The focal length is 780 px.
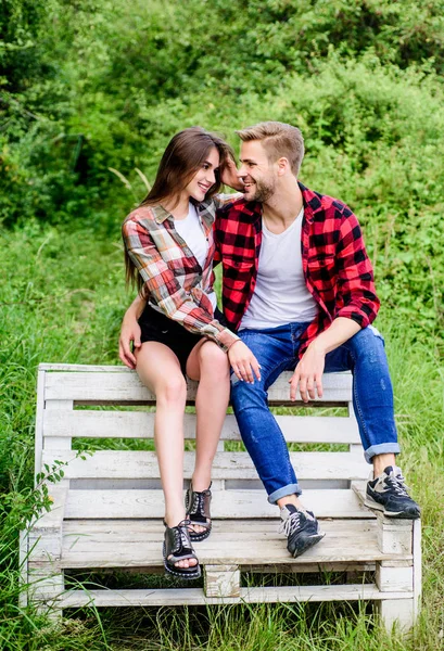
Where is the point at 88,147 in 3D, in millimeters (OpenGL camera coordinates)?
(-1935, 2588, -11320)

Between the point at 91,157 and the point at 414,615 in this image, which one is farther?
the point at 91,157

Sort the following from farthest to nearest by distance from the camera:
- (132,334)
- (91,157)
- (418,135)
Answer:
1. (91,157)
2. (418,135)
3. (132,334)

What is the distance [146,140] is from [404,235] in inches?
211

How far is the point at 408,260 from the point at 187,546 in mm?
3496

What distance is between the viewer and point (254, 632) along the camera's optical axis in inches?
97.7

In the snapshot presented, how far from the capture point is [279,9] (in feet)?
30.7

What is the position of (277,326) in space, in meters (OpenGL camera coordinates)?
(0.22, 0.00, -3.14)

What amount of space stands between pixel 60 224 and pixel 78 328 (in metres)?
4.28

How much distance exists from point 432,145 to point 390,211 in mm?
909

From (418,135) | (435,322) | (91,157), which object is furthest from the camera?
(91,157)

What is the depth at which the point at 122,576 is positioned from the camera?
2980 mm

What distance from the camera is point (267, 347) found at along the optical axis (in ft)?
9.93

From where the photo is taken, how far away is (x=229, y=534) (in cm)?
274

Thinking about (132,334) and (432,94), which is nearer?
(132,334)

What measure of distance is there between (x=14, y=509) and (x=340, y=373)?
132 cm

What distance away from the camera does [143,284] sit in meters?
3.05

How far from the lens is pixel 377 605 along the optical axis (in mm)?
2660

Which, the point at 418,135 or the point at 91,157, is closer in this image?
the point at 418,135

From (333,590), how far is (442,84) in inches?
268

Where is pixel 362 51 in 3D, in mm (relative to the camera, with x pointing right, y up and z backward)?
(1494, 2925, -8336)

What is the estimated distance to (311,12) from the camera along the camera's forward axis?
8.66 m

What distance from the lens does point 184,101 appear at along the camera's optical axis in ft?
34.6
